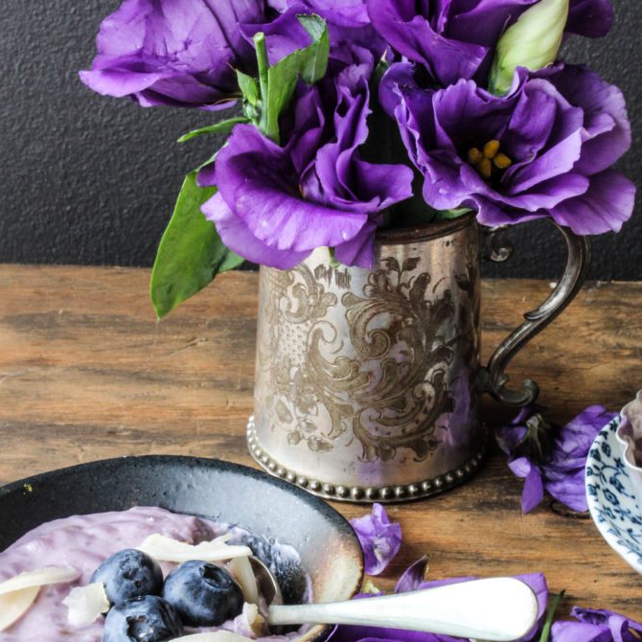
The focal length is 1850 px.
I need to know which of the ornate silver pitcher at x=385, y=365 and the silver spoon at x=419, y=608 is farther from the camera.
the ornate silver pitcher
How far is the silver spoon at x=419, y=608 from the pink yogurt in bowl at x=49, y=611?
approximately 11 centimeters
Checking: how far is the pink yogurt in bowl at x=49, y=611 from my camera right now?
approximately 56 centimeters
